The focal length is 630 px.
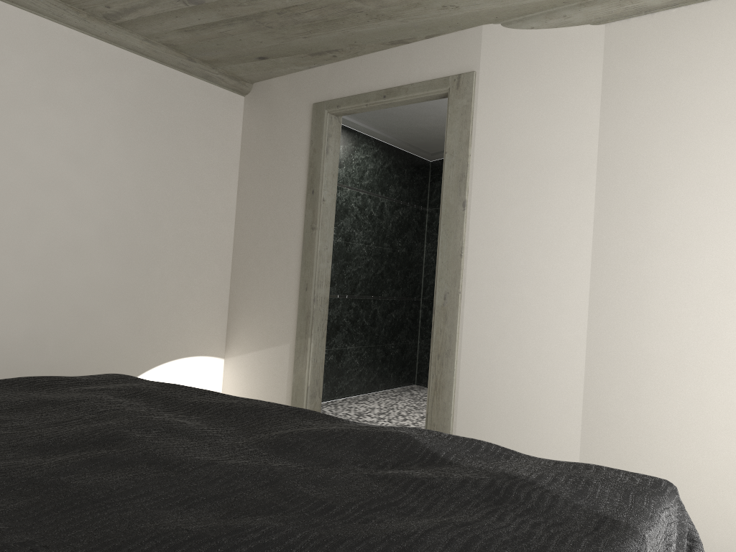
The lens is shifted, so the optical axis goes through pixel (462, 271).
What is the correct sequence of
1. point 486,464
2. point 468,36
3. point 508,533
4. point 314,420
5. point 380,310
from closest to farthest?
point 508,533
point 486,464
point 314,420
point 468,36
point 380,310

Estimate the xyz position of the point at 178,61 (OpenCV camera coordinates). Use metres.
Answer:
(-2.06, -1.52, 4.56)

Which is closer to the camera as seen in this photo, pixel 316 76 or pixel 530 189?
pixel 530 189

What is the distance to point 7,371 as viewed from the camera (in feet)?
12.2

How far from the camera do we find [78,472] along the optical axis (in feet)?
4.12

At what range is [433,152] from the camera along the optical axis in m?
7.52

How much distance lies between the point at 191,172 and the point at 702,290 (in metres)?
3.78

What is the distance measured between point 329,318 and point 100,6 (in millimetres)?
3355

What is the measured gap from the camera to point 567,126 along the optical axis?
11.3ft

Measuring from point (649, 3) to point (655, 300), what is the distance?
4.90 ft

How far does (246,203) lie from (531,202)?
267 centimetres

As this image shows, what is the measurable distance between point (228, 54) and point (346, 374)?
3376mm

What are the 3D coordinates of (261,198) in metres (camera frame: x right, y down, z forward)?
(-1.59, -0.58, 4.98)

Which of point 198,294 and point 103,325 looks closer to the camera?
point 103,325

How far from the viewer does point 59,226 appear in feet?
13.0

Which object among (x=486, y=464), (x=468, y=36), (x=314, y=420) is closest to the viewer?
(x=486, y=464)

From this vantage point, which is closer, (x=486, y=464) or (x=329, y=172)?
(x=486, y=464)

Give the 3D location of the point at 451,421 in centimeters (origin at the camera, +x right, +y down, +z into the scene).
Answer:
(-7, 88, 367)

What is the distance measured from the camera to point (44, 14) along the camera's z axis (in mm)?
3793

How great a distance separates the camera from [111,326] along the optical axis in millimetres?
4280

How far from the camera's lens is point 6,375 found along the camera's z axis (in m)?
3.72

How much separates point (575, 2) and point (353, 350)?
438cm

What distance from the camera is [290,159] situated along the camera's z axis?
4780 mm
